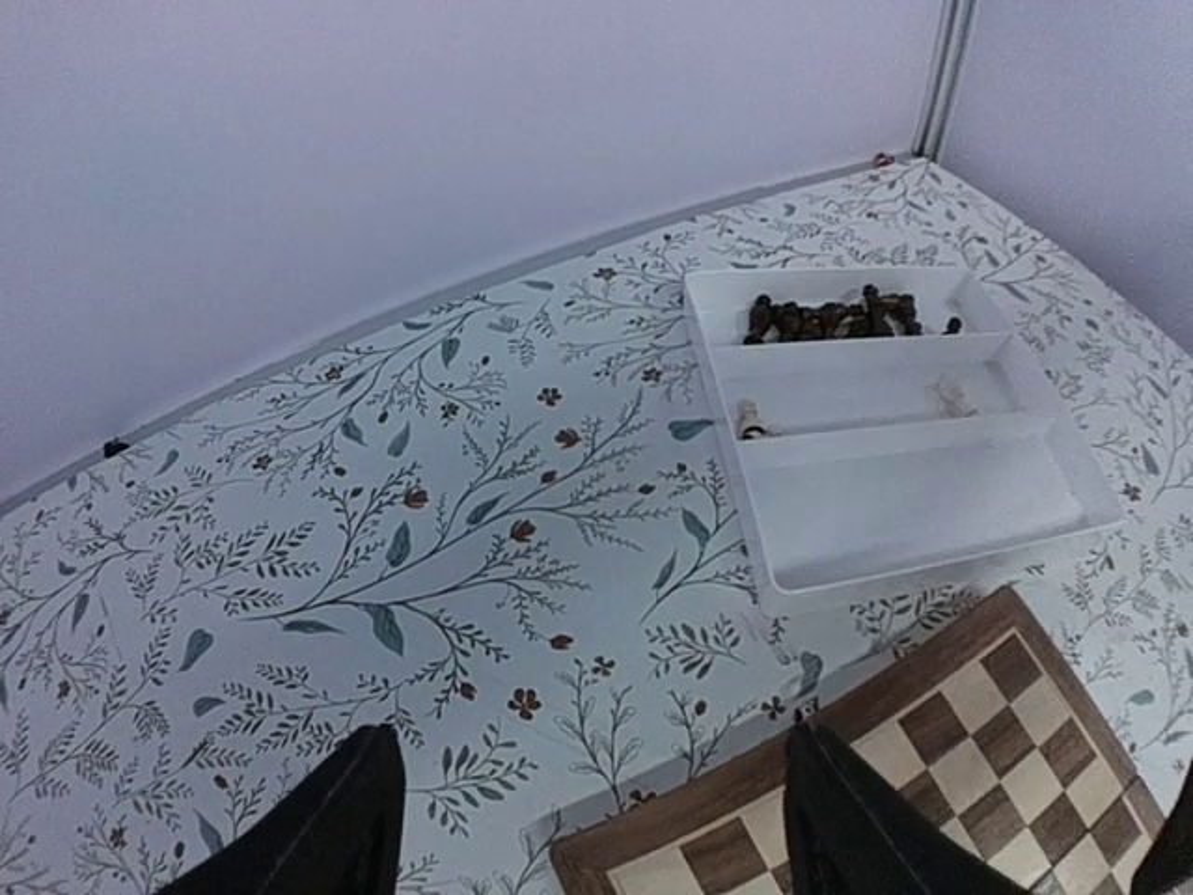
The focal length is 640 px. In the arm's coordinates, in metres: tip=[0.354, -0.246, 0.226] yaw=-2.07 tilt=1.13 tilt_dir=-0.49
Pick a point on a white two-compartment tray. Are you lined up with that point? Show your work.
White two-compartment tray: at (871, 495)
Spot straight below the gripper: (601, 835)
Error right in the image ≈ 0.170 m
Error up in the image ≈ 0.191 m
Image right, in the arm's axes = (cos(yaw), sin(yaw)) = (cos(-2.07), sin(-2.07)) = (-0.479, -0.878)
Image up, in the arm's axes = (-sin(yaw), cos(yaw)) = (0.878, -0.479)
Move = error right × image right + error up × image up = 0.170 × (-0.479, -0.878) + 0.191 × (0.878, -0.479) = (0.086, -0.241) m
Target = tip + move = (0.354, -0.246) + (0.086, -0.241) = (0.440, -0.487) m
Length of the move = √(0.086² + (-0.241)²) = 0.256 m
Lined up (within 0.02 m)? 0.256 ≥ 0.02, so no
